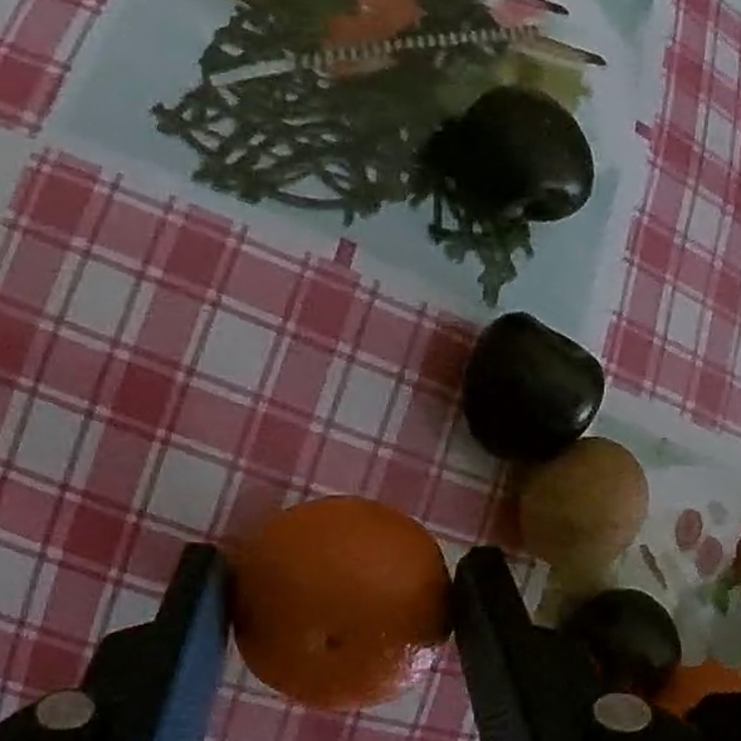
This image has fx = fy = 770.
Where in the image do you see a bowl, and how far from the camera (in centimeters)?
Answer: Not in this picture
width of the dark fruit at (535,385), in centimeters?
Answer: 2.6
